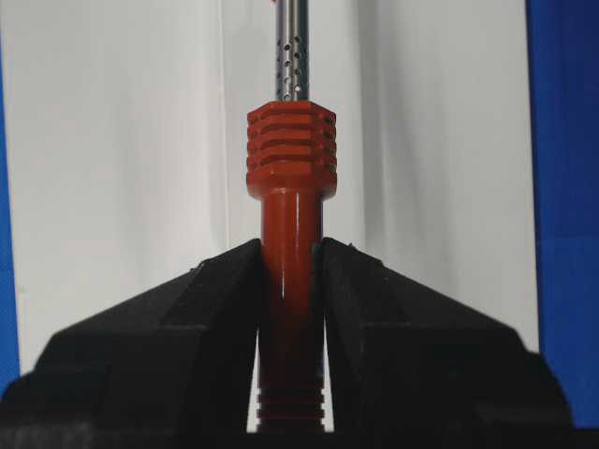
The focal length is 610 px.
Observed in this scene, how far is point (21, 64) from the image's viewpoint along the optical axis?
0.801 ft

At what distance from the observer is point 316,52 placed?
0.258m

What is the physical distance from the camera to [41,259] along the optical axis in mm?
245

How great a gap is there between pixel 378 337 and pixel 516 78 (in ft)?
0.772

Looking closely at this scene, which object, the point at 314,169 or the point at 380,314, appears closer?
the point at 380,314

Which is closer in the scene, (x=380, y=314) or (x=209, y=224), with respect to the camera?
(x=380, y=314)

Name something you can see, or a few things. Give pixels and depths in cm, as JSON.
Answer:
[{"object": "orange-red handle", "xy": [290, 261], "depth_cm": 14.8}]

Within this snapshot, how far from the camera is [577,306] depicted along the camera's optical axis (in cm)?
28.7

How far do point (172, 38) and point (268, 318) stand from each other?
0.504 feet

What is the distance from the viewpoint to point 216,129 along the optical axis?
0.841 ft

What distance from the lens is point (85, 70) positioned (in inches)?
9.78

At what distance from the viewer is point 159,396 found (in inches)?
2.68

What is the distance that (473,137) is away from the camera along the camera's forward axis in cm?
27.6

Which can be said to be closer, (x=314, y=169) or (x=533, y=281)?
(x=314, y=169)

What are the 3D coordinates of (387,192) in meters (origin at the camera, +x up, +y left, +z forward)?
(0.018, -0.041, 0.269)

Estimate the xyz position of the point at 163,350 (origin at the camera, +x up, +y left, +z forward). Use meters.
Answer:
(-0.015, 0.016, 0.075)

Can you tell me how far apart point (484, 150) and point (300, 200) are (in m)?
0.154

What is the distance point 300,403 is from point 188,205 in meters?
0.131
